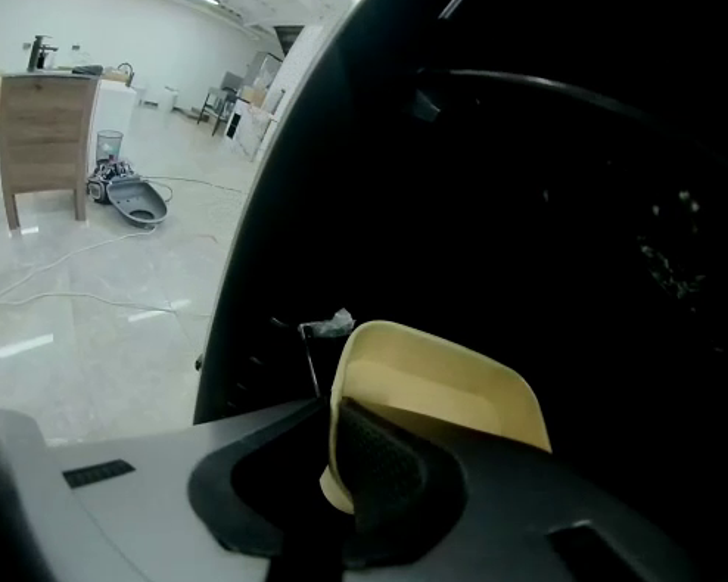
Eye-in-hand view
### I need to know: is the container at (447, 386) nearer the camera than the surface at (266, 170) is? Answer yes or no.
No

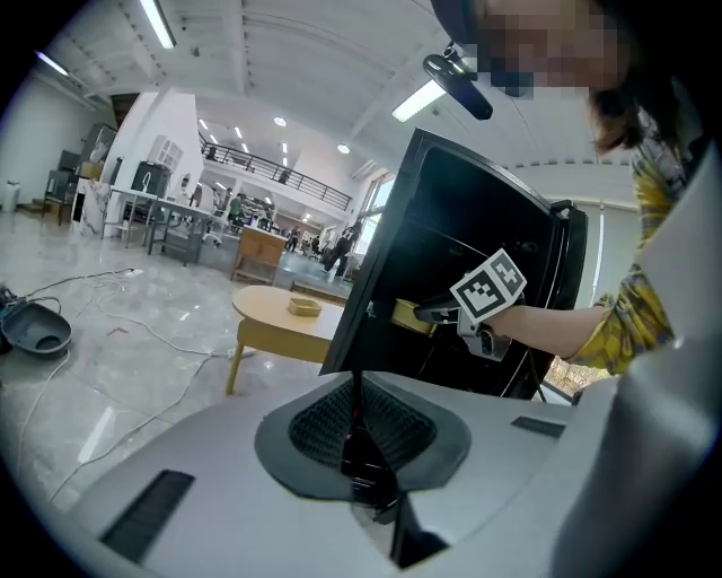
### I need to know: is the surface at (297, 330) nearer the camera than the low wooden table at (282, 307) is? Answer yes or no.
Yes

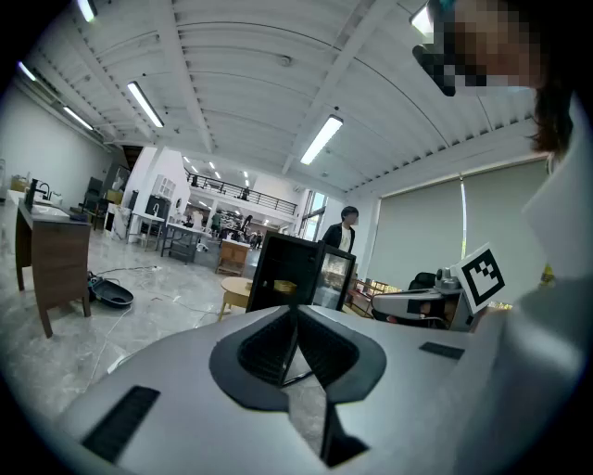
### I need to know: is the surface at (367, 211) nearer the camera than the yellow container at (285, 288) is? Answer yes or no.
No

